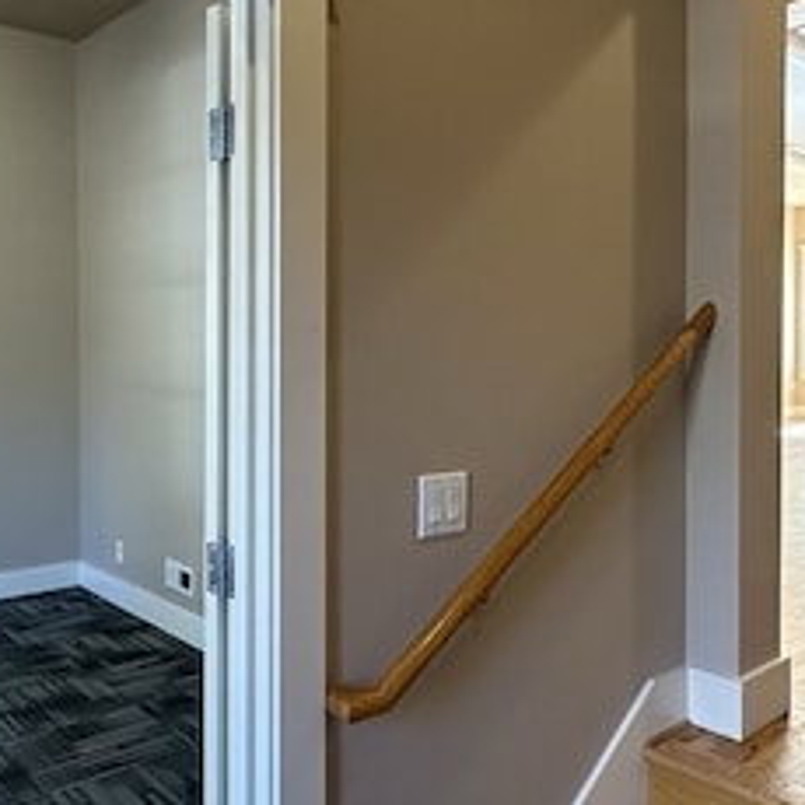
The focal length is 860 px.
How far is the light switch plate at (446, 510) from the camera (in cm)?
162.4
